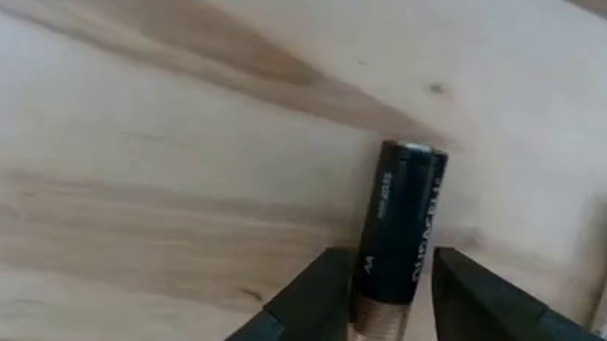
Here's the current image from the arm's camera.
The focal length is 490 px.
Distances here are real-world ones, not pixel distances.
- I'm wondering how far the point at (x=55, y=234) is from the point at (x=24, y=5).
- The distance is about 43 millimetres.
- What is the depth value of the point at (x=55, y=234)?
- Close to 100 millimetres.
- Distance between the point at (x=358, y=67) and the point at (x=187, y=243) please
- It comes to 51 millimetres.
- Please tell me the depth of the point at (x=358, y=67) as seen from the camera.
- The point at (x=358, y=67) sits about 101 millimetres away.
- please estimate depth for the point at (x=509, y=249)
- Depth: 115 millimetres.
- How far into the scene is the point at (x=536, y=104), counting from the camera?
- 109 millimetres, roughly.
